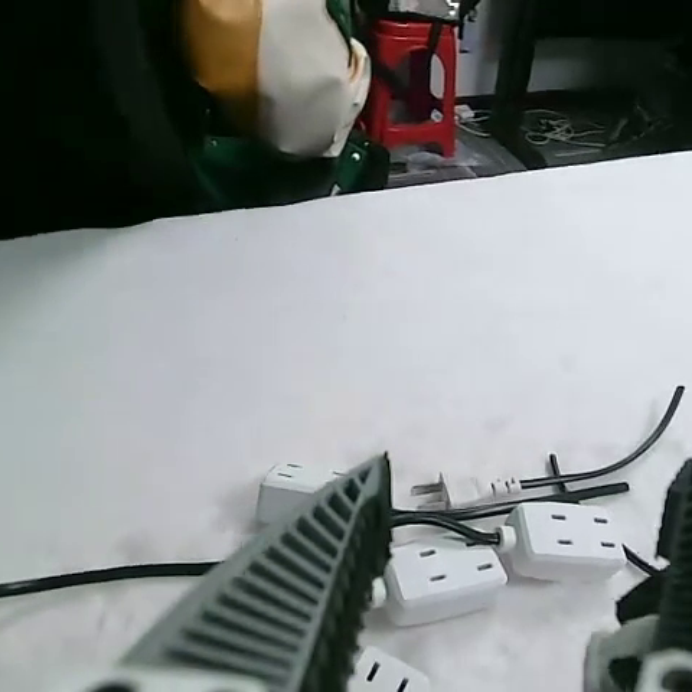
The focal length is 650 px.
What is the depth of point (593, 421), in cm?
36.4
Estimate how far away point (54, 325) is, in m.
0.38
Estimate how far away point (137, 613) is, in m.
0.27
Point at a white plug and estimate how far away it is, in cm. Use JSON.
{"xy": [565, 541], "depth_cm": 28.0}
